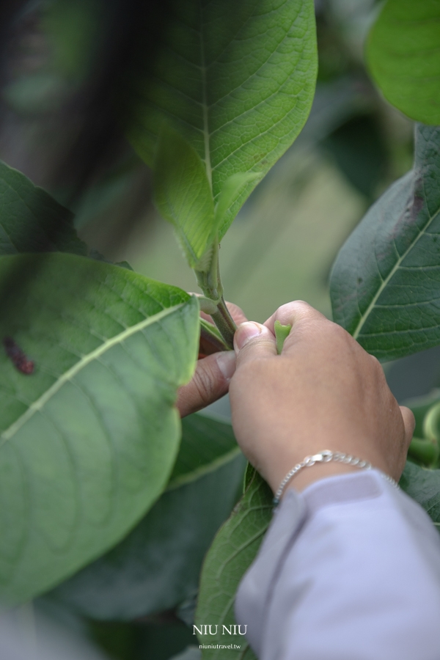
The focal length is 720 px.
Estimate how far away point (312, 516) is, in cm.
35.5
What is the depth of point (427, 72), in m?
0.369
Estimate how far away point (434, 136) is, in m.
0.469
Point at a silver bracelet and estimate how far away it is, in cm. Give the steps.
Location: (326, 458)
Endpoints: (281, 482), (391, 477)
Apparent size = √((391 − 281)² + (482 − 477)²) = 110 px
Actual size ≈ 5.6 cm
Depth = focal length × actual size ÷ apparent size = 720 × 5.6 ÷ 110 = 36.7 cm
